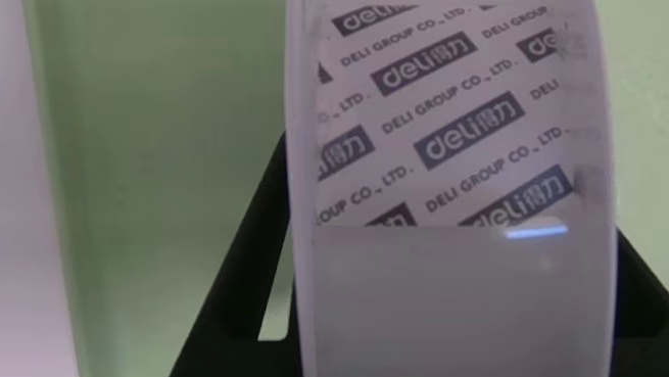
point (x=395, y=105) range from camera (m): 0.08
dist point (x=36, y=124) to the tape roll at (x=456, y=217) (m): 0.14
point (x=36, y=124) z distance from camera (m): 0.18
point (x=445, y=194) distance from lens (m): 0.08
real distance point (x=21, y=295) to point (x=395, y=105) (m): 0.15
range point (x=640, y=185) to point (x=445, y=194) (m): 0.12
